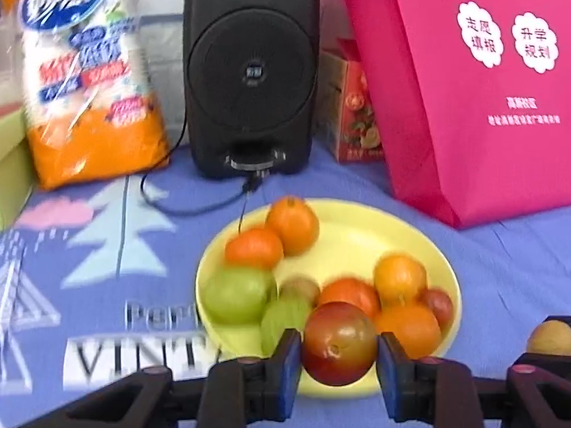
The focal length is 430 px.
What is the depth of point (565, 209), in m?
0.45
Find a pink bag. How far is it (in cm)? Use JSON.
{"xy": [465, 45], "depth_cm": 36.4}
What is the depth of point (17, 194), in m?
0.32
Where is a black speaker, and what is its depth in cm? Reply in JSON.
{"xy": [252, 62], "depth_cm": 35.4}
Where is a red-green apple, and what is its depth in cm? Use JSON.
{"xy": [340, 344], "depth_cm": 14.2}
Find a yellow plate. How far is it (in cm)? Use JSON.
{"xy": [363, 221], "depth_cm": 36.0}
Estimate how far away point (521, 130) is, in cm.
40.5
